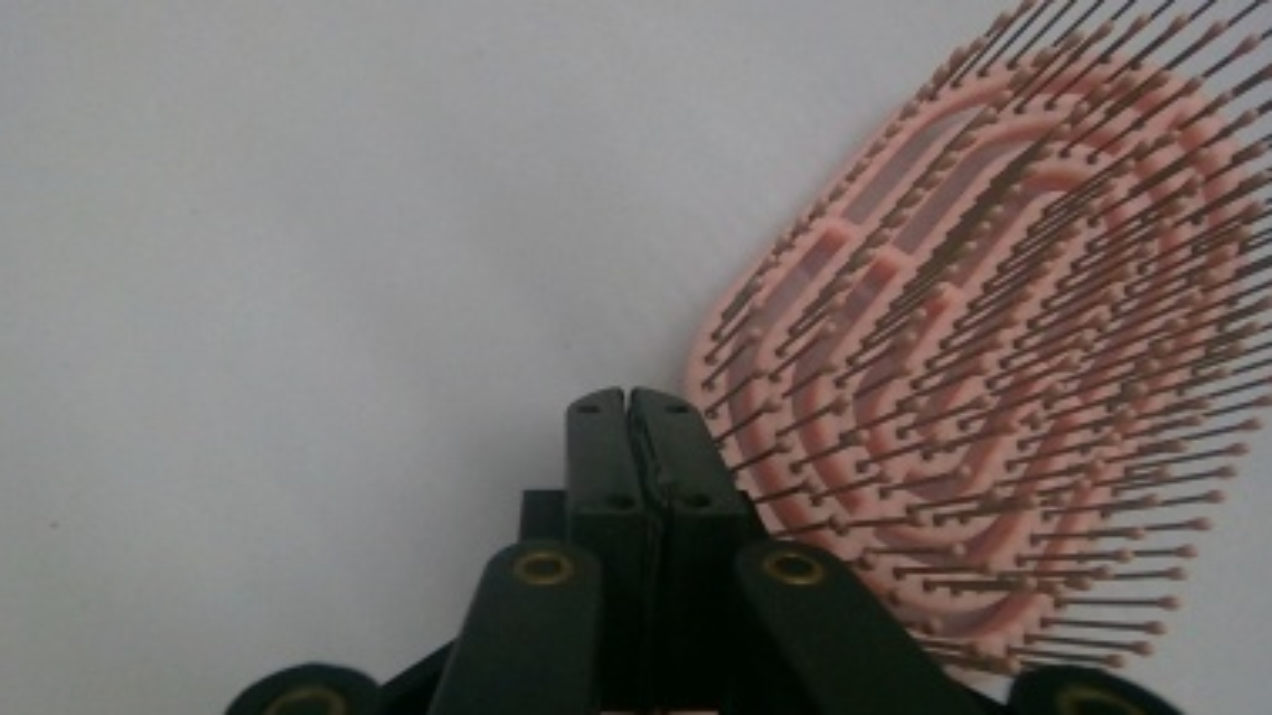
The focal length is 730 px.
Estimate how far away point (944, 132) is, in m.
0.14
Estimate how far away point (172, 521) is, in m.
0.10
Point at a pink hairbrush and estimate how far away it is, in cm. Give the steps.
Position in the image: (978, 374)
Opposite edges: (863, 149), (1241, 440)
Size in the image = sqrt((1241 - 863)^2 + (440 - 149)^2) = 477 px
Actual size: about 8.8 cm
Distance = focal length * actual size / size in the image = 730 * 8.8 / 477 = 13.5 cm
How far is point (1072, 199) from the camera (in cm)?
14.4
